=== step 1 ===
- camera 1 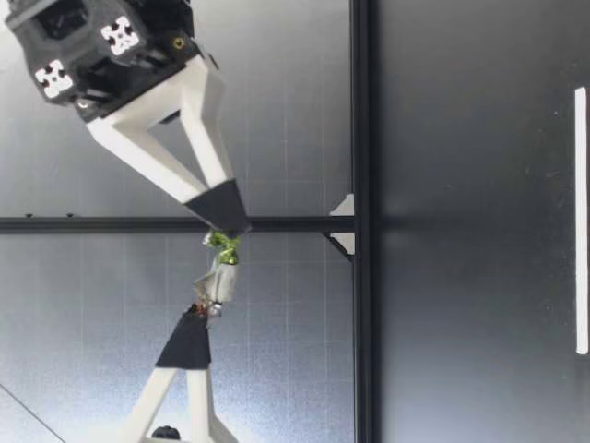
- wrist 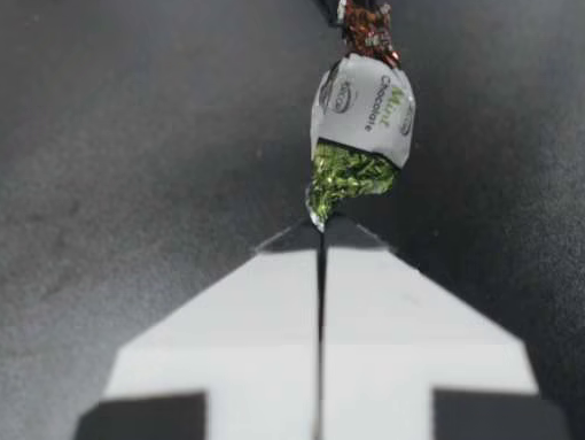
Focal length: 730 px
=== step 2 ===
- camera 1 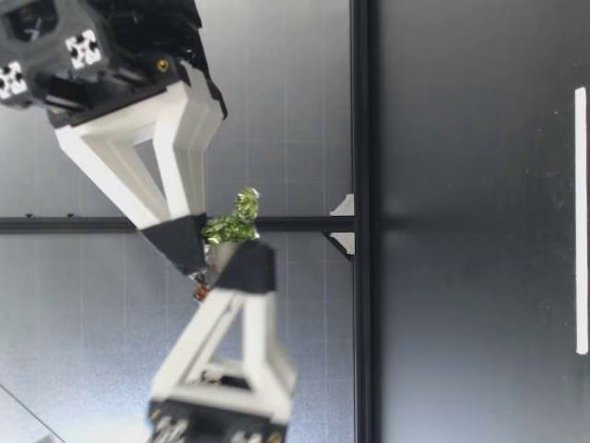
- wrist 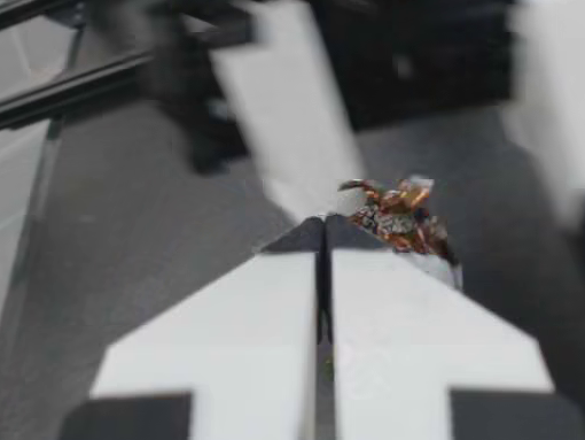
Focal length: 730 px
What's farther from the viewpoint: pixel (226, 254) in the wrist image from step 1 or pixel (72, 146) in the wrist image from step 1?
pixel (72, 146) in the wrist image from step 1
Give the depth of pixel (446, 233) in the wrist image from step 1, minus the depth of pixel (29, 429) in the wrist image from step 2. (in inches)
-3.0 inches
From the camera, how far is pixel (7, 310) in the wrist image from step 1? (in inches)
16.3 inches
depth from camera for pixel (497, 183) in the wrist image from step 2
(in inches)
16.7 inches
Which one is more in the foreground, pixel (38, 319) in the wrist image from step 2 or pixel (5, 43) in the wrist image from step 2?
pixel (38, 319) in the wrist image from step 2
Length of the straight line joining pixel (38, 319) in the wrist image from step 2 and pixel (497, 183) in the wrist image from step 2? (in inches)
12.3 inches
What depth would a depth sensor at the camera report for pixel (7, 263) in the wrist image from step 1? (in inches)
16.9 inches
